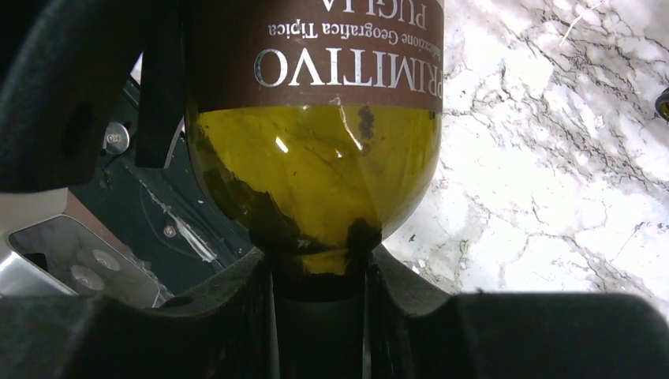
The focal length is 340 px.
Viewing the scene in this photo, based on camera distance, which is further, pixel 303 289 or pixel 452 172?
pixel 452 172

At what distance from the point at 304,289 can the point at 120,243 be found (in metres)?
0.312

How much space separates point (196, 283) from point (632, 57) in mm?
434

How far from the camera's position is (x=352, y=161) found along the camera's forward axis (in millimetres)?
96

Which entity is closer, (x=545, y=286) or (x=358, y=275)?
(x=358, y=275)

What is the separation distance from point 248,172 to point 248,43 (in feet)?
0.111

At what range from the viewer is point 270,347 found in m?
0.109

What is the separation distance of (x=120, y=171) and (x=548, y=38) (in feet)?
1.308

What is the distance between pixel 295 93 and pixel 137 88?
0.290 meters

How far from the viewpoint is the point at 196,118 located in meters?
0.100

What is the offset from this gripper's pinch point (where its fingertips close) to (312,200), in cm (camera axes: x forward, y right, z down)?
(-5.2, -0.2, -1.6)

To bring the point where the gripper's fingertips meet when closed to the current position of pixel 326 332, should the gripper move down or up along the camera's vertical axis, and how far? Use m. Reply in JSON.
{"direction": "down", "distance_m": 0.027}

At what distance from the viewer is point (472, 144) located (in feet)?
0.971

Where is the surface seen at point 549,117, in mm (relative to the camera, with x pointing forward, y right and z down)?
(286, 180, -63)

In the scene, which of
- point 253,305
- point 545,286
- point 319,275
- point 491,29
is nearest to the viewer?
point 253,305

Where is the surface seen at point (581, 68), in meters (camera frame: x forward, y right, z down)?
(0.277, 0.201, -0.101)

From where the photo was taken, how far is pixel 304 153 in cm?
9.3

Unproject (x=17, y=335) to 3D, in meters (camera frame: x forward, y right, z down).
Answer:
(0.032, -0.030, 0.014)

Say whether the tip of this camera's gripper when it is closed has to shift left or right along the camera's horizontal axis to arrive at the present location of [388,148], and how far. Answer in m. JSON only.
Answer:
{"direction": "right", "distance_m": 0.020}

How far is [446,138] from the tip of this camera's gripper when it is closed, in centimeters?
19.1

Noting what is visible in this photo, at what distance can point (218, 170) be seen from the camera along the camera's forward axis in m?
0.099

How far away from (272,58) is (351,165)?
35 millimetres

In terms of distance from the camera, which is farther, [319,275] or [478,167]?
[478,167]

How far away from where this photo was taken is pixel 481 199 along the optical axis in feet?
0.998

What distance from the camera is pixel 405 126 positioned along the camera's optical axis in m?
0.101

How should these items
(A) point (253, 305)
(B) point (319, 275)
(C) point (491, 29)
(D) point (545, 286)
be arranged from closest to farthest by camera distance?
(A) point (253, 305)
(B) point (319, 275)
(C) point (491, 29)
(D) point (545, 286)

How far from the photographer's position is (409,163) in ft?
0.343
